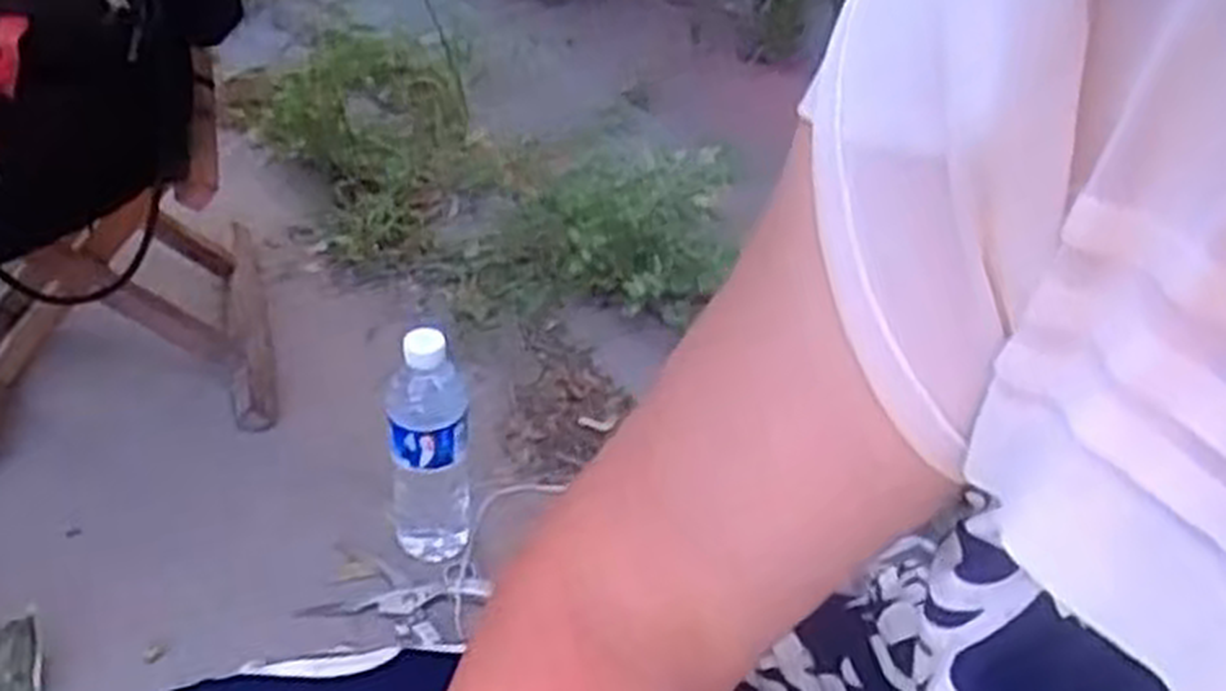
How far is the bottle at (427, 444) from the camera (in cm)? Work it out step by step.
Edges: (423, 327), (431, 562)
Real size ≈ 19.3 cm
Size in pixels = √((431 - 423)² + (562 - 327)²) = 235 px
Focal length ≈ 1170 px
Distance from the camera = focal length × real size / size in pixels = 1170 × 19.3 / 235 = 96.1 cm
